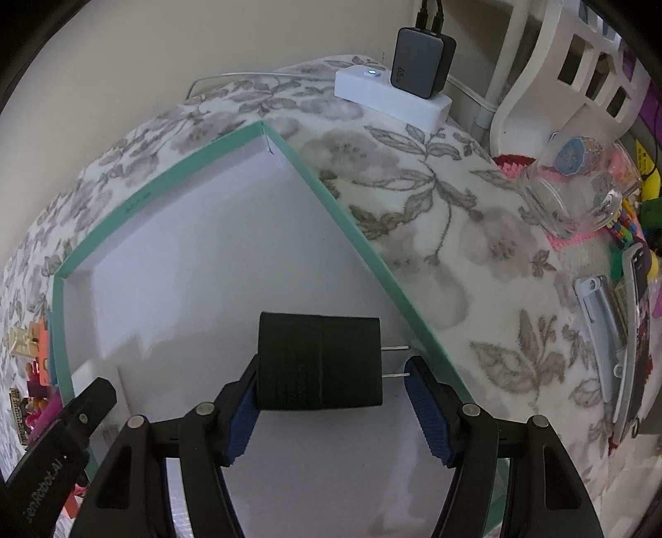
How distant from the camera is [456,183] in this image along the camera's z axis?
6.70 inches

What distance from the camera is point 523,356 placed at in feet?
0.409

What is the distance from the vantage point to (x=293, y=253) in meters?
0.148

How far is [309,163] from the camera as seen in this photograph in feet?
0.579

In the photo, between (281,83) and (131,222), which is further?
(281,83)

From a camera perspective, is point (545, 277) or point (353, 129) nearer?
point (545, 277)

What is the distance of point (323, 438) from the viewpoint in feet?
0.372

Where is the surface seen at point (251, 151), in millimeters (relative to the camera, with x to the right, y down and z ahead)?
(-66, -111, 173)

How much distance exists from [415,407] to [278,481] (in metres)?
0.082

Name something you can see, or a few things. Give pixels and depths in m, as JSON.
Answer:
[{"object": "black charger", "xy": [319, 360], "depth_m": 0.094}]

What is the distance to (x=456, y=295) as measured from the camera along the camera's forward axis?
0.139 metres

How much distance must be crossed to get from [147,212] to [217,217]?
70 mm

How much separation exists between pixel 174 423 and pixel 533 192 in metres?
0.299

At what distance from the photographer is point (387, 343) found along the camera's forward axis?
0.129m

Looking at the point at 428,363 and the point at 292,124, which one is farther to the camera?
the point at 292,124

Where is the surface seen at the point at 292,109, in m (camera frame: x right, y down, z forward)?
(-0.043, -0.182, 0.206)

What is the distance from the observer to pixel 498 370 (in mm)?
123

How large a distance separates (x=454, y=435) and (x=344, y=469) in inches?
2.83
